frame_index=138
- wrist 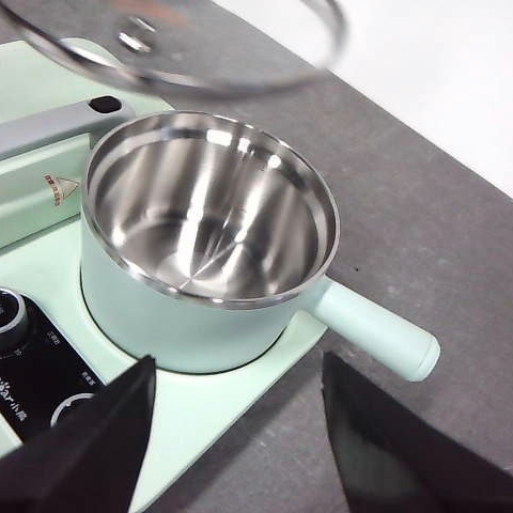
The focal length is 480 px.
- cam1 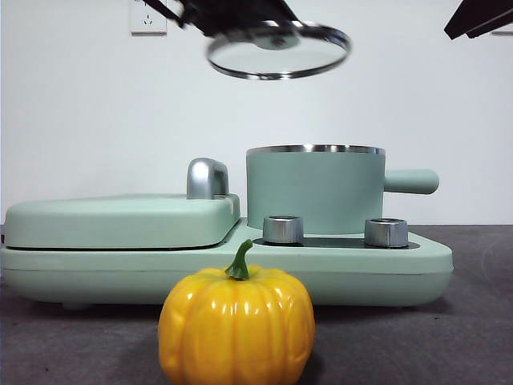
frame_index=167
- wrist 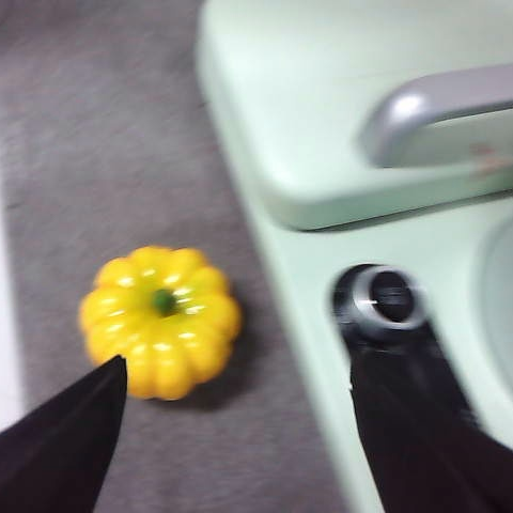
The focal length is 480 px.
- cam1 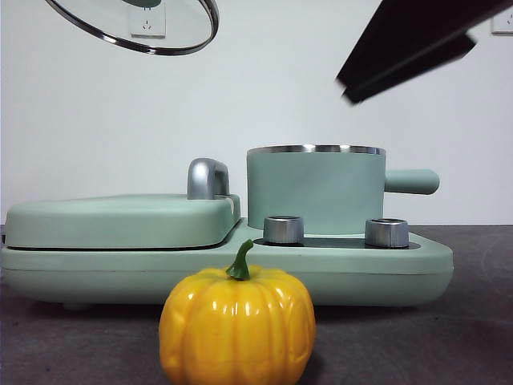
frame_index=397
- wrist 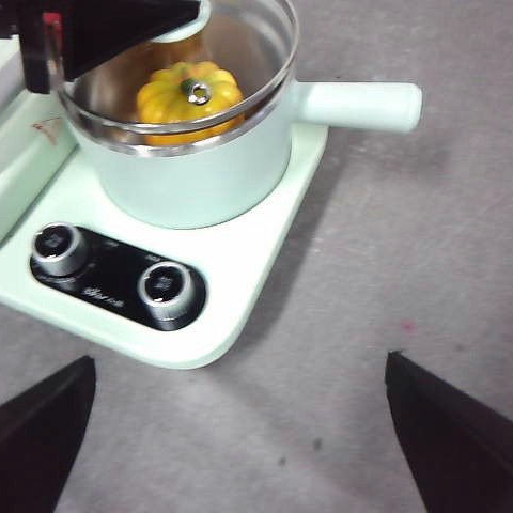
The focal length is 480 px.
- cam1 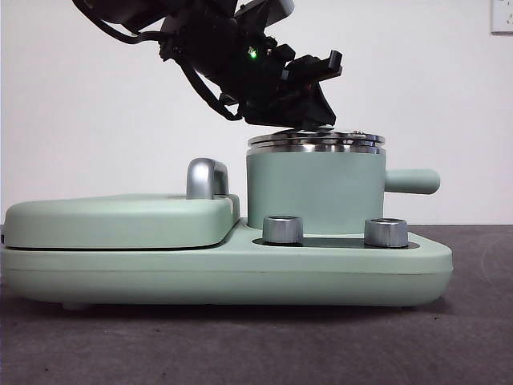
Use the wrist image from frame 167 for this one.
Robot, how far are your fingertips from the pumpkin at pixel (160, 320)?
~122 mm
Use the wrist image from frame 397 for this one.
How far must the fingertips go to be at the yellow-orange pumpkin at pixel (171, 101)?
~265 mm
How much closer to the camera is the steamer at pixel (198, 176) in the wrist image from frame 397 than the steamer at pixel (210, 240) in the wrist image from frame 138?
59 mm
